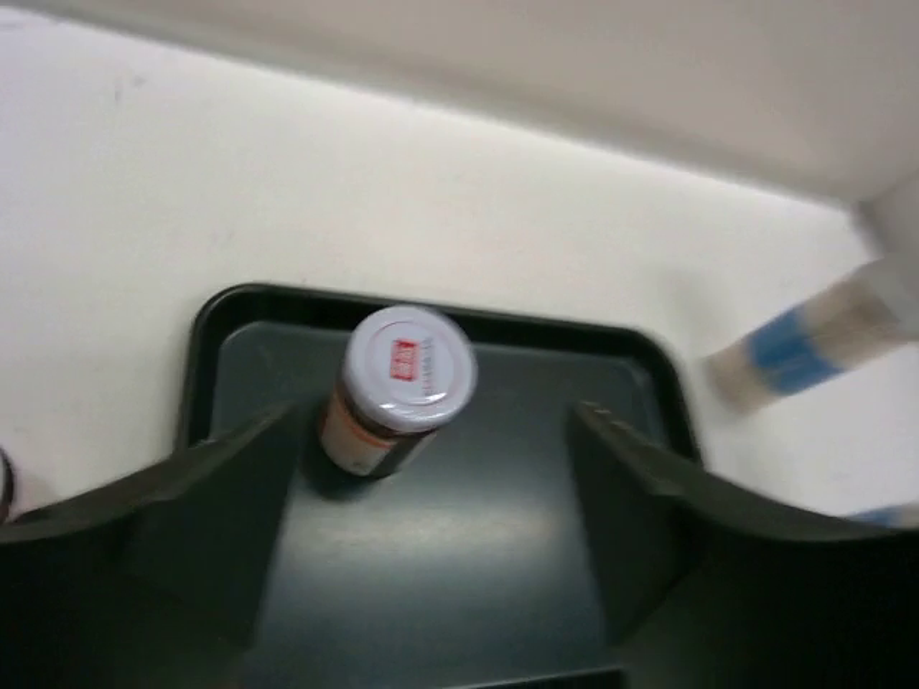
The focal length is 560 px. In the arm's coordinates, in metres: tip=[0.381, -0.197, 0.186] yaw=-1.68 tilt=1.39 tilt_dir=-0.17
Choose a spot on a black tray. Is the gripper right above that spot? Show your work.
Black tray: at (435, 574)
Where the gripper would land: (326, 537)
Error right in the picture ≈ 0.063 m
Error up in the picture ≈ -0.016 m
Picture right, in the arm's axes = (cos(yaw), sin(yaw)) = (cos(-1.68), sin(-1.68)) = (-0.109, -0.994)
Picture up, in the arm's axes = (-sin(yaw), cos(yaw)) = (0.994, -0.109)
Move = error right × picture right + error up × picture up = 0.063 × (-0.109, -0.994) + (-0.016) × (0.994, -0.109) = (-0.023, -0.061) m
New position = tip + move = (0.381, -0.197) + (-0.023, -0.061) = (0.358, -0.258) m
Distance to move = √((-0.023)² + (-0.061)²) = 0.065 m
Lined up (within 0.02 m)? 0.065 ≥ 0.02, so no
